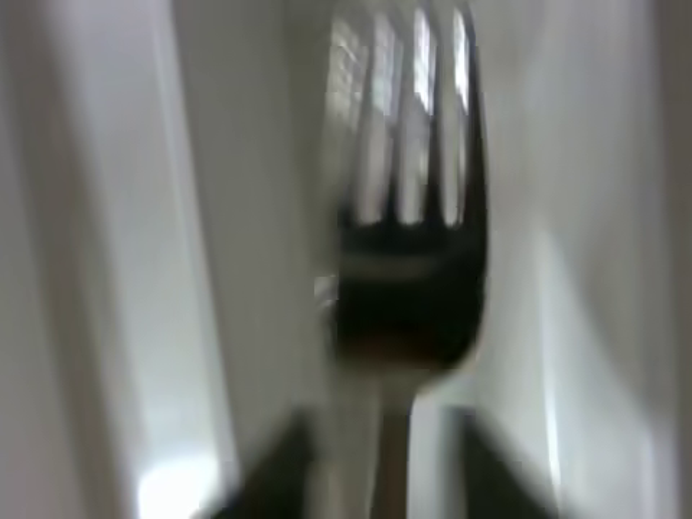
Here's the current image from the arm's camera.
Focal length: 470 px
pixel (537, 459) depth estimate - 15.3 centimetres.
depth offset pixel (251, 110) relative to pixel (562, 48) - 2.6 centimetres.
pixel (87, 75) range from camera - 17.6 centimetres.
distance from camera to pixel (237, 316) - 16.8 centimetres.
